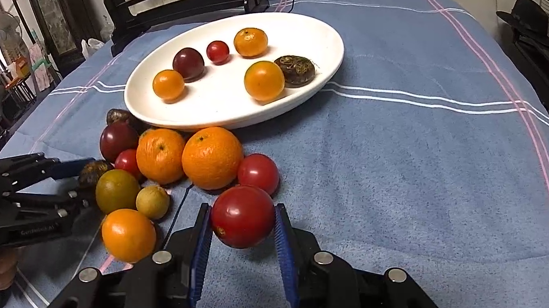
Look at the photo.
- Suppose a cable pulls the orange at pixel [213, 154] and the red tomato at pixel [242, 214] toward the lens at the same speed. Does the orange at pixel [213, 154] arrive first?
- No.
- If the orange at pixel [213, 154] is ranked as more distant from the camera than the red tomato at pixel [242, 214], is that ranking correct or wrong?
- Correct.
